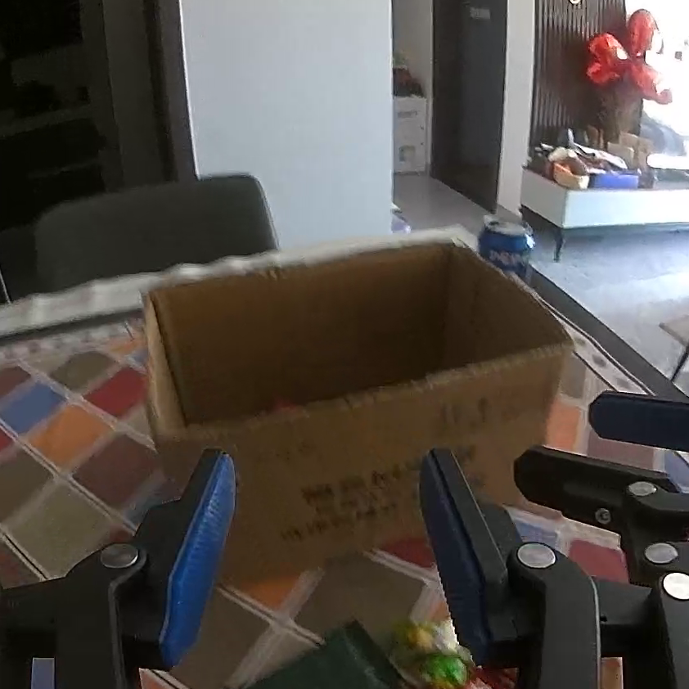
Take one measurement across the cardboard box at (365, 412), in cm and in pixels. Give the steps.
Physical span ≈ 19.5 cm
Opposite edges: (339, 259), (388, 542)
Span in the image = √((388 − 339)² + (542 − 259)²) = 287 px
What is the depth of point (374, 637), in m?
0.26
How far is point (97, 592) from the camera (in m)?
0.07
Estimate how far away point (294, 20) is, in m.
1.18
